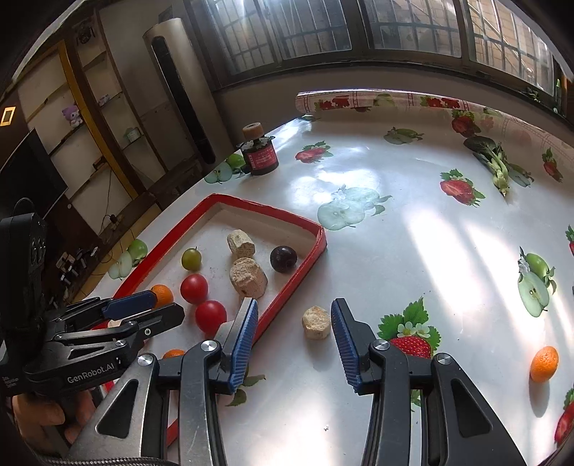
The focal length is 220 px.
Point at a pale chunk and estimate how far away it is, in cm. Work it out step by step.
Pixel: (315, 322)
Opposite edges: (316, 305), (316, 340)
Apparent size = 340 - 305 = 35 px
Physical size ~ 2.9 cm
Depth = focal length * physical size / apparent size = 220 * 2.9 / 35 = 18.2 cm
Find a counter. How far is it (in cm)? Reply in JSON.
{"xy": [394, 251], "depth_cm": 21.4}
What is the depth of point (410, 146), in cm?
34.5
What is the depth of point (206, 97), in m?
1.470
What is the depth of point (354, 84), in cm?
100.8
